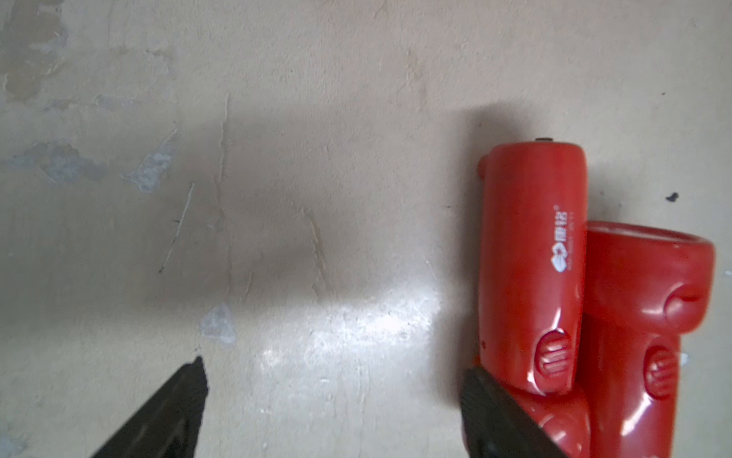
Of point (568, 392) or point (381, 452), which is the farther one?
point (381, 452)

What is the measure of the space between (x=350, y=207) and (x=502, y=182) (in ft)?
0.205

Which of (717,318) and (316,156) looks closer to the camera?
(316,156)

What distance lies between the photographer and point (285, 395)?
0.528 feet

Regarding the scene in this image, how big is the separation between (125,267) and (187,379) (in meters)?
0.087

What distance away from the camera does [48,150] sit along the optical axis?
13.1 centimetres

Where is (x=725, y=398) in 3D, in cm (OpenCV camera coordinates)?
(17.4, 7.6, 19.4)

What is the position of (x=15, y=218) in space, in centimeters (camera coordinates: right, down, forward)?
(-14.8, -0.4, 13.3)

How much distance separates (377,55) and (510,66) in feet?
0.199

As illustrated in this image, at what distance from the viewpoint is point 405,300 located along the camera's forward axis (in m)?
0.163

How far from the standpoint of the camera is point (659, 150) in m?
0.171

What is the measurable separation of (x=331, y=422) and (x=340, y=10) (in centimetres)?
17.3

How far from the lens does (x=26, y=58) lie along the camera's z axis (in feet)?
0.410

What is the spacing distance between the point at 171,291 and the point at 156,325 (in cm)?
1.5

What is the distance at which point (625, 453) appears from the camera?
0.145 m

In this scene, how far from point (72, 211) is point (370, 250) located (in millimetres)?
129

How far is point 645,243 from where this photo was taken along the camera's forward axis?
13.5 centimetres

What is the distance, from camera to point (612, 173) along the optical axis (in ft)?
0.554

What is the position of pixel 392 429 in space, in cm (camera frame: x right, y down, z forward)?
(1.1, 8.6, 17.1)

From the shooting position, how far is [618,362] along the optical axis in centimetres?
14.1

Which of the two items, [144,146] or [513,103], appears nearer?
[144,146]
